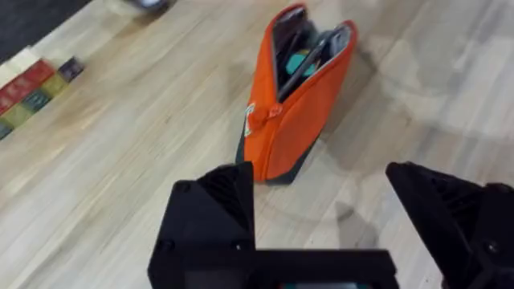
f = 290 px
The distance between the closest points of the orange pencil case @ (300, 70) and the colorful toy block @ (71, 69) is 25.9 cm.
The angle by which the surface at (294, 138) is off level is 65 deg.
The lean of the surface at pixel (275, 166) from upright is 25 deg.
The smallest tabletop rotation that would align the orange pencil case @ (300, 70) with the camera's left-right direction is 65 deg.
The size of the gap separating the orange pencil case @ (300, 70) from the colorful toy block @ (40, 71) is 26.3 cm.
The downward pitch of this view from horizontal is 66 deg.
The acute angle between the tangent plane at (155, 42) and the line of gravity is 90 deg.
